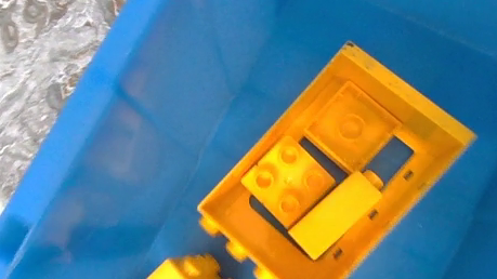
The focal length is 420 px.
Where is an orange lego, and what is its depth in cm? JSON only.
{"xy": [357, 106], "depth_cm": 19.2}
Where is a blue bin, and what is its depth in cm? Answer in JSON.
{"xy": [244, 4], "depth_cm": 16.3}
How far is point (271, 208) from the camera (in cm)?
19.1
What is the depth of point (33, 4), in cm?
24.1
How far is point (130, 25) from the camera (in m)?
0.11
